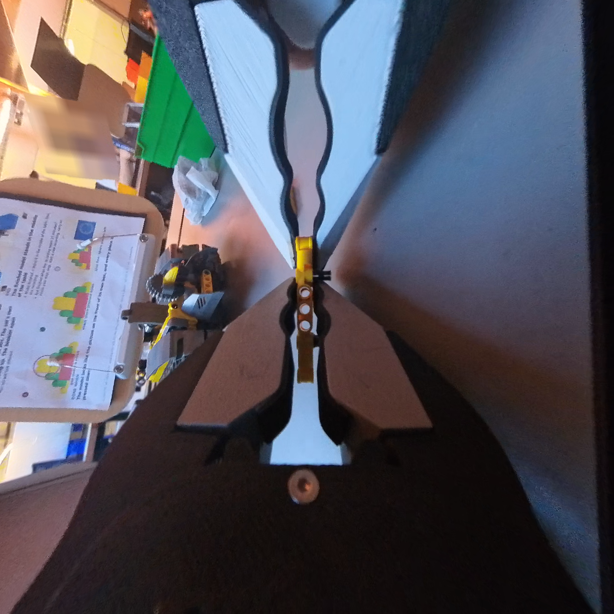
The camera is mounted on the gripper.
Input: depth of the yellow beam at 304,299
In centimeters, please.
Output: The depth is 12.2 centimeters.
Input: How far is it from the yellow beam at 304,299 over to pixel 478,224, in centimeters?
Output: The distance is about 7.5 centimeters.
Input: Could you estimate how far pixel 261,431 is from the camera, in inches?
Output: Approximately 2.7 inches.
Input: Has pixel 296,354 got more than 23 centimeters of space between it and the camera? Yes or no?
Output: No.
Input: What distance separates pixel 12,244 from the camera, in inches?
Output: Roughly 14.2 inches from the viewpoint.
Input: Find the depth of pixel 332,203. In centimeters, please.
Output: 11.3 centimeters or so.
